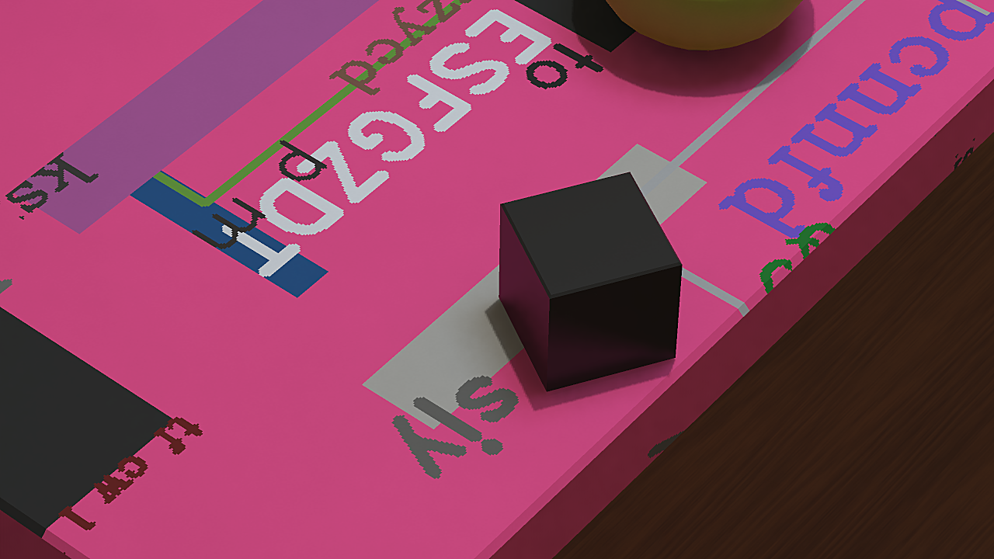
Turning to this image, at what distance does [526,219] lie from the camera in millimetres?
892

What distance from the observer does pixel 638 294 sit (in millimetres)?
884

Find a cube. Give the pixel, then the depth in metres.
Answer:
[589, 281], 0.876 metres

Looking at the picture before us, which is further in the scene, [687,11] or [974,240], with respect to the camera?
[974,240]

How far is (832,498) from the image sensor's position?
1685 mm

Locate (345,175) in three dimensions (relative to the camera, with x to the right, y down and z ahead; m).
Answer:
(-0.044, -0.030, 0.958)

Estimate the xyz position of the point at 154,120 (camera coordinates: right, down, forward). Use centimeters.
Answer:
(-10.1, -4.7, 97.3)

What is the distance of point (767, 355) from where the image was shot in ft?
5.753

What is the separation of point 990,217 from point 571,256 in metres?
0.980

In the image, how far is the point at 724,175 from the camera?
960mm

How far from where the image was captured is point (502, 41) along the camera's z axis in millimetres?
999

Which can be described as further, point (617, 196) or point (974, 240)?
point (974, 240)

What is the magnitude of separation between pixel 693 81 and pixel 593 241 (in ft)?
0.384

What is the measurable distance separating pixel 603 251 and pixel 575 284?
0.048 feet

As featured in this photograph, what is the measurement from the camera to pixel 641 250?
884 millimetres

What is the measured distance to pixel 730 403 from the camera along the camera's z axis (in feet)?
5.675

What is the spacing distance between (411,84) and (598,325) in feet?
0.434

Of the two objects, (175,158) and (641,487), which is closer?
(175,158)
